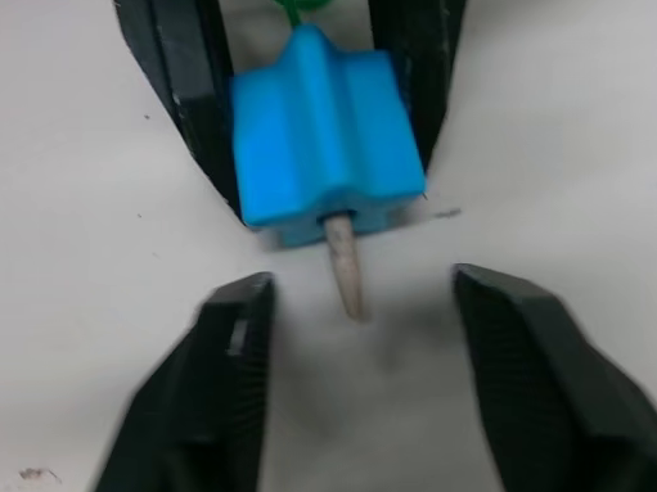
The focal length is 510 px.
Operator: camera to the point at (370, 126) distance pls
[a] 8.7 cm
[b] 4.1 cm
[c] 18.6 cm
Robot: [a]
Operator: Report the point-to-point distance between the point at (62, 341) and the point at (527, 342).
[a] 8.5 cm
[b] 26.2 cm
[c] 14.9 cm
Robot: [a]
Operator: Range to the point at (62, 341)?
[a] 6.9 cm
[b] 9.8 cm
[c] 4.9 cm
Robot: [b]
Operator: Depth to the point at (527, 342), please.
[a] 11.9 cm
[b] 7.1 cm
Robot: [b]
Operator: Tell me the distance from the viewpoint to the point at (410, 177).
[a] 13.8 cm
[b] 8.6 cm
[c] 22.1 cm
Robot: [b]
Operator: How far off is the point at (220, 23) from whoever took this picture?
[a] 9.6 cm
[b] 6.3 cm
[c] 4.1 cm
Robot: [a]
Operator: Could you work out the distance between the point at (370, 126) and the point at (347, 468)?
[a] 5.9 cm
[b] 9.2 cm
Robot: [a]
